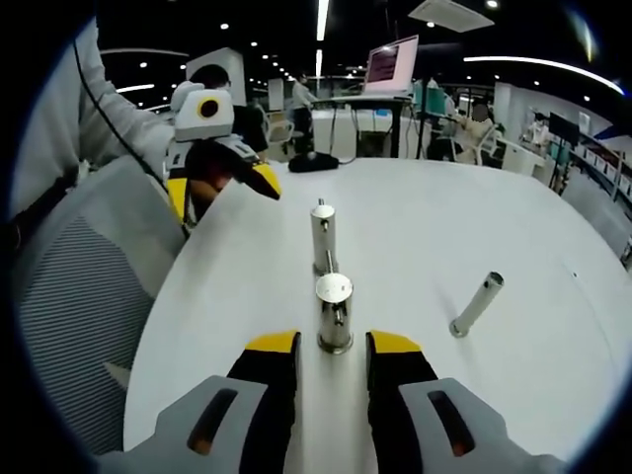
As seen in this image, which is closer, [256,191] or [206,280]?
[206,280]

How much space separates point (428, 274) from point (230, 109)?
0.945ft

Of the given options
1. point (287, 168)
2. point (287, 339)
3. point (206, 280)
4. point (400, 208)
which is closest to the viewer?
point (287, 339)

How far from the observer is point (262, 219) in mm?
280

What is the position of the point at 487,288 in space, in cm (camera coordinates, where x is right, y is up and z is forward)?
(10.3, -3.0, 10.1)

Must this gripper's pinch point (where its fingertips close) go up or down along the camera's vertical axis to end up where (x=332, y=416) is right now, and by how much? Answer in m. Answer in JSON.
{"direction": "down", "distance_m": 0.047}

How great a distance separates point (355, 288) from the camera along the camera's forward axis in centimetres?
18.1

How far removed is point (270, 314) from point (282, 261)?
0.213ft

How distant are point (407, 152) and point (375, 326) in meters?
2.031

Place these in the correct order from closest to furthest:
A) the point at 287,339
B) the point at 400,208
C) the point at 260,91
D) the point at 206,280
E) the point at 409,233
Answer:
the point at 287,339
the point at 206,280
the point at 409,233
the point at 400,208
the point at 260,91

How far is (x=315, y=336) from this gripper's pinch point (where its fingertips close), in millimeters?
25

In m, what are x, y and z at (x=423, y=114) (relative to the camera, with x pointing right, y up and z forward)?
(0.826, 1.076, 1.388)

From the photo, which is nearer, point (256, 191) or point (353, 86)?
point (256, 191)

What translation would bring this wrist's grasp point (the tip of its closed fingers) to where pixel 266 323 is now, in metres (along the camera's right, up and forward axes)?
(-0.051, -0.004, 0.029)

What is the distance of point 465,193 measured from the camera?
346mm

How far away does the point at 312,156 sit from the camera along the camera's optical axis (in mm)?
421

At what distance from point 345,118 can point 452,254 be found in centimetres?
181.2

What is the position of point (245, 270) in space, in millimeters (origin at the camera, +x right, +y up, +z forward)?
(-82, -29, 204)

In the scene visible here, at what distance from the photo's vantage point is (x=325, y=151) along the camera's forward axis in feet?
6.053

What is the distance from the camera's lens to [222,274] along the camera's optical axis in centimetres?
19.8

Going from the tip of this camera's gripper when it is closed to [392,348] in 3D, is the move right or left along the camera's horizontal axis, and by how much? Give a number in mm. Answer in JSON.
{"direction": "right", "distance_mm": 27}

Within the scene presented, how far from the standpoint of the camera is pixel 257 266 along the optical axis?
0.682ft

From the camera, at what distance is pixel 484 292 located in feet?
0.340

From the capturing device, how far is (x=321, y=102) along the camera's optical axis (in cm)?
55.2

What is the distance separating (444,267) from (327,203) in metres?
0.187

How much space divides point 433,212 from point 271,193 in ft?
0.754

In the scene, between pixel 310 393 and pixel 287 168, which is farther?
pixel 287 168
